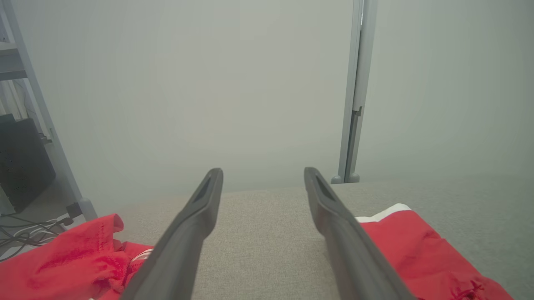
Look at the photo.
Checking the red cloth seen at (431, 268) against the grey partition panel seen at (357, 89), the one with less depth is the red cloth.
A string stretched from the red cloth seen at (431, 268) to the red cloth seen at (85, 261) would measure 40 cm.
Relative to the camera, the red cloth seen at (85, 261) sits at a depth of 23 cm.
